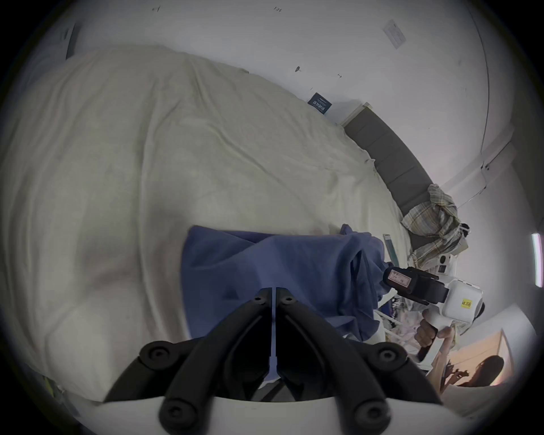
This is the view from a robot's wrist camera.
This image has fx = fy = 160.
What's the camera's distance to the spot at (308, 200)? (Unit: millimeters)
about 310 mm
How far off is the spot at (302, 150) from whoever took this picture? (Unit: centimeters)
about 40.3 cm
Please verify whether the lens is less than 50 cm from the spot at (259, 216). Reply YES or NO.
YES
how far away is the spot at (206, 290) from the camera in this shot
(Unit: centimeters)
about 13.7 cm
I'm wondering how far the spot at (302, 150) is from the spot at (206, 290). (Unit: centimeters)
about 39.4 cm
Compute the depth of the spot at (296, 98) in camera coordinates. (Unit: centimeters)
about 79.8 cm
